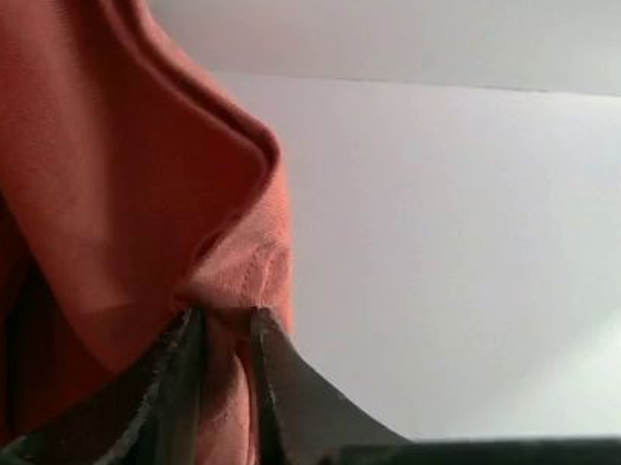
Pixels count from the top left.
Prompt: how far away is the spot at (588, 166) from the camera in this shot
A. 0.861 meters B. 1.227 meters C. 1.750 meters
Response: A.

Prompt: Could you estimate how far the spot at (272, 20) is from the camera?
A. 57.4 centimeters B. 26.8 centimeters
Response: A.

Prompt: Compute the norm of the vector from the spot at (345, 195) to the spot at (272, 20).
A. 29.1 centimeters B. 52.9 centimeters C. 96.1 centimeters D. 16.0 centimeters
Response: A.

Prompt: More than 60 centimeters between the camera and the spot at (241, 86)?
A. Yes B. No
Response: A.

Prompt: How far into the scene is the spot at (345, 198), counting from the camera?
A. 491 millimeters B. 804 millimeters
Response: B.

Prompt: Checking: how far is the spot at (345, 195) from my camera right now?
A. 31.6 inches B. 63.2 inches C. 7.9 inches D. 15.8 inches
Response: A.

